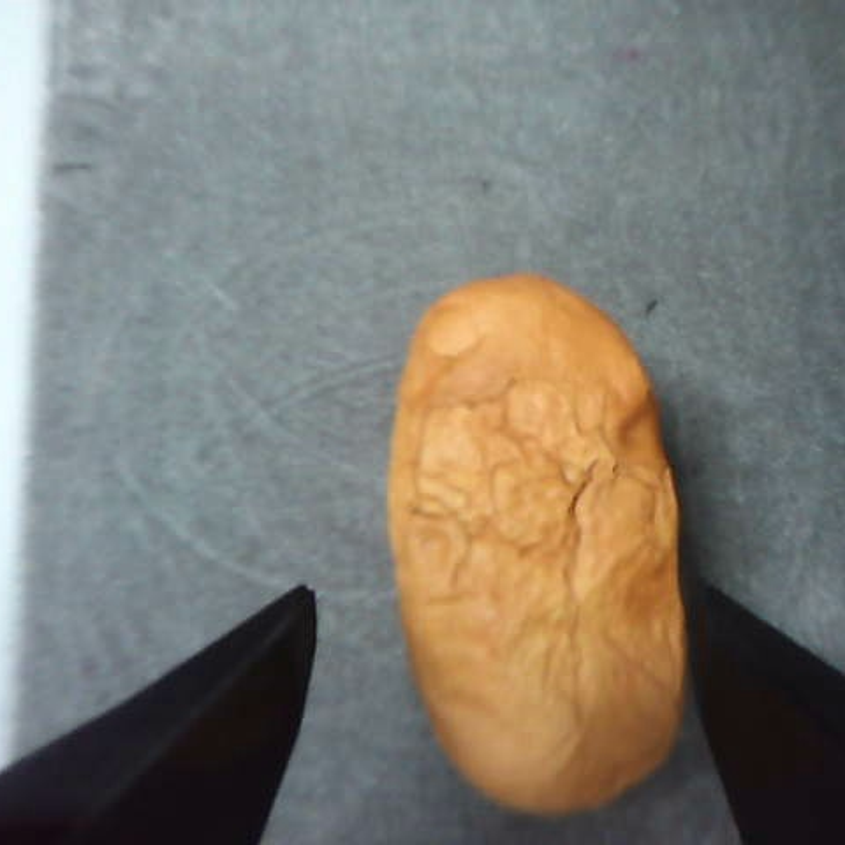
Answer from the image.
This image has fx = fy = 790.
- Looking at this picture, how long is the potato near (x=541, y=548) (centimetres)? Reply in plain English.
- The longest visible dimension of the potato near (x=541, y=548) is 8.6 centimetres.
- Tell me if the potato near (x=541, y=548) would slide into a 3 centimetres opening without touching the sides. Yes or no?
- no
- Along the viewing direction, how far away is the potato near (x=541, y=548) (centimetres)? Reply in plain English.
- The potato near (x=541, y=548) lies at roughly 12.2 centimetres from the camera.
